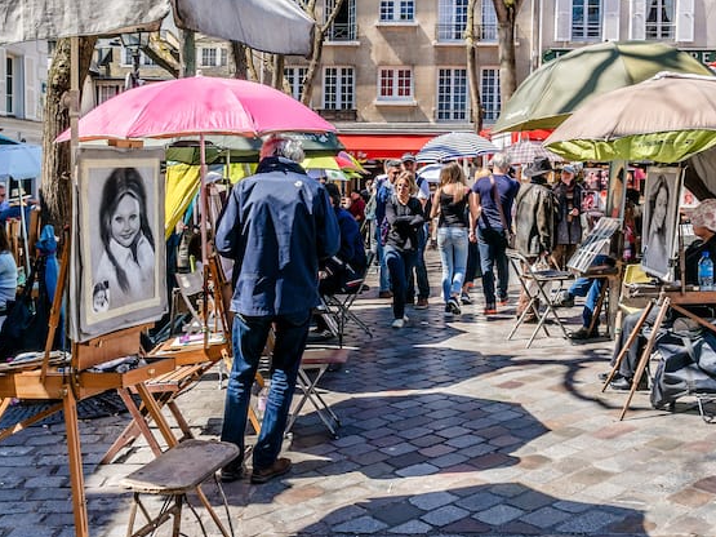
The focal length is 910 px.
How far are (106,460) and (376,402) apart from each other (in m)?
2.06

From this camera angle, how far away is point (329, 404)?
21.8 feet

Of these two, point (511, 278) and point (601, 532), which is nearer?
point (601, 532)

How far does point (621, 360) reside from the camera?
260 inches

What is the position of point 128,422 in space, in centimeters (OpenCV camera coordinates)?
(-154, 103, 623)

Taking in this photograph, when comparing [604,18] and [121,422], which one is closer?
[121,422]

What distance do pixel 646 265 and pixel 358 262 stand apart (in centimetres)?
258

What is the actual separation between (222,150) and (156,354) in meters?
5.35

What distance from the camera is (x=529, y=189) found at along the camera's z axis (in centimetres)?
1007

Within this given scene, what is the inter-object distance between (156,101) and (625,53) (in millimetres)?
4506

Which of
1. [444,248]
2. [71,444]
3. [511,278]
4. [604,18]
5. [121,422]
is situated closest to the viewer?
[71,444]

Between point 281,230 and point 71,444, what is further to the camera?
point 281,230

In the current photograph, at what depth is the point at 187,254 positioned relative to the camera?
11.7 meters

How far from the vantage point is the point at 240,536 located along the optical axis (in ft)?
13.9

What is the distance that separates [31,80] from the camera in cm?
3295

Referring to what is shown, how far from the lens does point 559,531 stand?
13.8ft

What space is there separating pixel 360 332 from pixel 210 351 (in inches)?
184

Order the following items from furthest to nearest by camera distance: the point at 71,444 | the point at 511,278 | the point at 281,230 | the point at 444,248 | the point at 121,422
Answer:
the point at 511,278 > the point at 444,248 > the point at 121,422 > the point at 281,230 > the point at 71,444

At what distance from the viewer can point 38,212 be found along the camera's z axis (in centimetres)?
565

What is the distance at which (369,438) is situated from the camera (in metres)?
5.78

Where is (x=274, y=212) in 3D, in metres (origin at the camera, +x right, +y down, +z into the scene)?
(-0.44, -0.30, 4.87)

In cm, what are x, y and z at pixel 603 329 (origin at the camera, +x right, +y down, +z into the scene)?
(253, 63, 929)

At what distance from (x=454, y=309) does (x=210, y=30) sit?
771cm
